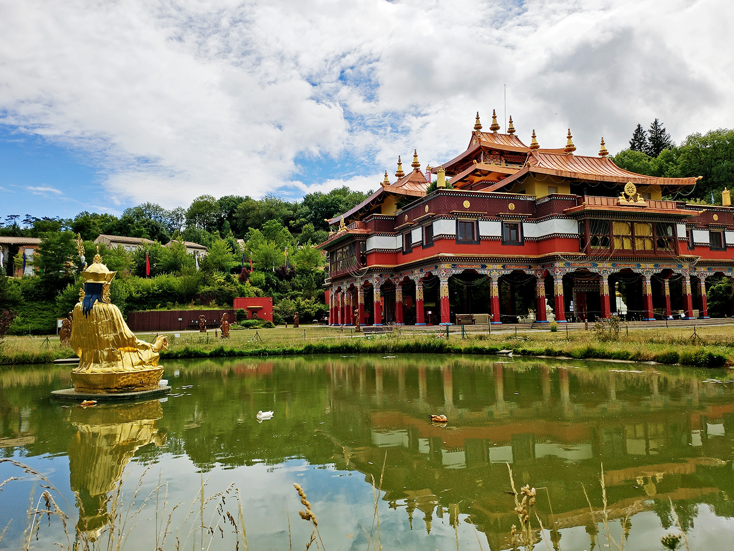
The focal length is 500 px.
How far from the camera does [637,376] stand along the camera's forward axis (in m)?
13.7

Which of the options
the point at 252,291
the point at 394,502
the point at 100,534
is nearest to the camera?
the point at 100,534

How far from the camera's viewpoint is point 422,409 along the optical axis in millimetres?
10297

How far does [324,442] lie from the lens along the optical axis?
26.3ft

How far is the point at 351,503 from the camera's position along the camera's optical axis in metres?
5.57

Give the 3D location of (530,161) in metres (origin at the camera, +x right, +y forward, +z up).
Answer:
(10.91, 33.56, 7.58)

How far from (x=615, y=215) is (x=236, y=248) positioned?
5673cm

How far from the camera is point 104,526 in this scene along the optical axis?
4.94 metres

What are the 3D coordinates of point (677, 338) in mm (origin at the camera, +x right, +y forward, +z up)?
(10987, 17750, -2234)

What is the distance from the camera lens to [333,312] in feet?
149

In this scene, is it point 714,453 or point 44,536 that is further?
point 714,453

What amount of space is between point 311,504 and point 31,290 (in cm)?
4827

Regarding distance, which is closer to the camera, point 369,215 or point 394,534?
point 394,534

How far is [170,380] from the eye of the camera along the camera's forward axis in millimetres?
15852

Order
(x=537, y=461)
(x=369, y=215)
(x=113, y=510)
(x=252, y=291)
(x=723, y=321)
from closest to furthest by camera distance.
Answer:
(x=113, y=510) → (x=537, y=461) → (x=723, y=321) → (x=369, y=215) → (x=252, y=291)

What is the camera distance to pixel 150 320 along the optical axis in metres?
43.4

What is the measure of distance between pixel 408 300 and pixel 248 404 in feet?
99.5

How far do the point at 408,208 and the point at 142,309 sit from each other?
2917 centimetres

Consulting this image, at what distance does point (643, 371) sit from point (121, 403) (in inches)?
548

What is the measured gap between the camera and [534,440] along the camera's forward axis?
7.68 metres

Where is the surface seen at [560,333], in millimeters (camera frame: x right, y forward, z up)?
(9296, 24094, -2784)

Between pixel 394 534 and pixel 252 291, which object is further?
pixel 252 291

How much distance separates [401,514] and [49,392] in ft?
40.6
